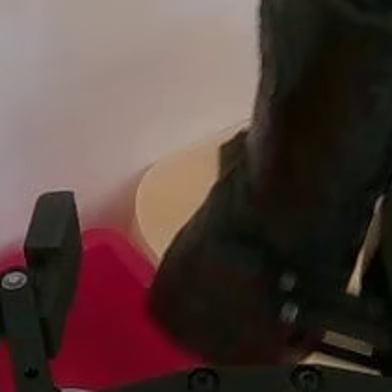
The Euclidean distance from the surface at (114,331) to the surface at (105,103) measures 0.137 m.
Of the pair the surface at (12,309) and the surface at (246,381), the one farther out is the surface at (12,309).
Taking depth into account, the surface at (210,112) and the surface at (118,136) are 0.076 m apart.
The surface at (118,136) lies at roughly 0.374 m from the camera.
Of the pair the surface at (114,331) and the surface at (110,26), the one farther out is the surface at (114,331).
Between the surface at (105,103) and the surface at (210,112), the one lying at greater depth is the surface at (210,112).
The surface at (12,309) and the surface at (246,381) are 0.055 m apart.
